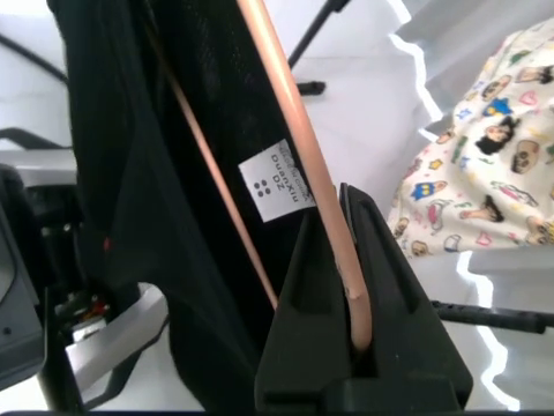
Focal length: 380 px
<question>Between point [24, 66] and point [439, 38], which is nearer the lens?</question>
<answer>Between point [439, 38] and point [24, 66], the one closer to the camera is point [24, 66].</answer>
<question>Taking point [463, 227] as the reference, how far behind it is point [496, 359] in depth?</question>
<answer>The front-to-back separation from point [463, 227] back to point [496, 359] is 94.2 cm.</answer>
<question>Point [439, 38] is how far from point [24, 66]?</question>
<answer>The distance separating point [24, 66] and point [439, 38] is roughly 138.5 cm.</answer>
<question>How far is point [472, 113] from me, looking through this camera?</question>
<answer>The distance from the camera to point [472, 113] is 61.6 cm.</answer>
